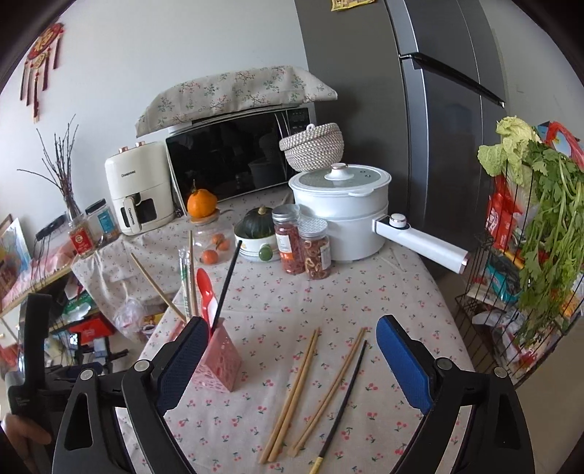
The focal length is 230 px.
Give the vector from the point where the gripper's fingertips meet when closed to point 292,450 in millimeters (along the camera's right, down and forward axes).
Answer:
(-3, 200, 71)

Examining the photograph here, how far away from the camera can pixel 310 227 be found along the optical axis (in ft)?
1.41

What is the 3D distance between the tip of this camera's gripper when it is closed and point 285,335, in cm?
26.0

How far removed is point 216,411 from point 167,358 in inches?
10.47

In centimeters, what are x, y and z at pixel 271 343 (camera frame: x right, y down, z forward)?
(-3.8, 14.6, 35.9)

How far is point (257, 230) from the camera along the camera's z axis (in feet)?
1.75

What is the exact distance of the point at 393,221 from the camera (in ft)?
1.32

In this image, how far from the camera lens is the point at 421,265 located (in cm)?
45.3

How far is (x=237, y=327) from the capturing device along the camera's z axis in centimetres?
39.6

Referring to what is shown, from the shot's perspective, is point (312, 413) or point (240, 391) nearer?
point (312, 413)

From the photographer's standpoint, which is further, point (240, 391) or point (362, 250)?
point (362, 250)

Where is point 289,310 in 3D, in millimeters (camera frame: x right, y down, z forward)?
(-8, 101, 415)

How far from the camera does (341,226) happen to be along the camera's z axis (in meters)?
0.44

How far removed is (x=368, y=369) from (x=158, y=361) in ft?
0.98

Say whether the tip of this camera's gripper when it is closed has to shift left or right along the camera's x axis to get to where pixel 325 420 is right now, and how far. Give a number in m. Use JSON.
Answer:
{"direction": "right", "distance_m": 0.039}

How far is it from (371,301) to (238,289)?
28.0 centimetres

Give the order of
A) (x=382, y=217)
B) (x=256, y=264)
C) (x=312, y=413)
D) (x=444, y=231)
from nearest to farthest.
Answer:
(x=312, y=413), (x=382, y=217), (x=256, y=264), (x=444, y=231)

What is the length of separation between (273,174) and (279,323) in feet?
1.57

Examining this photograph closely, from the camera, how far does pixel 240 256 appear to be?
1.952 feet

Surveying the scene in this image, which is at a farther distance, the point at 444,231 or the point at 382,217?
the point at 444,231

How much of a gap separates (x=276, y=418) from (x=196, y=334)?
0.760ft

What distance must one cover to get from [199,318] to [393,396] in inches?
10.98

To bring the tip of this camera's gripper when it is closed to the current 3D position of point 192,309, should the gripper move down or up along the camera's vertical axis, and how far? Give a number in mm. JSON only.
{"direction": "down", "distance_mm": 37}

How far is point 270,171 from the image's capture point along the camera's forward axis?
2.201 feet

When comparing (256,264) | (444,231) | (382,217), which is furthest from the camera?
(444,231)

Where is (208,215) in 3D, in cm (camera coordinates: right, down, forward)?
(-21.6, -10.6, 53.8)

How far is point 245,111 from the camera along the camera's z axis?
1.790 feet
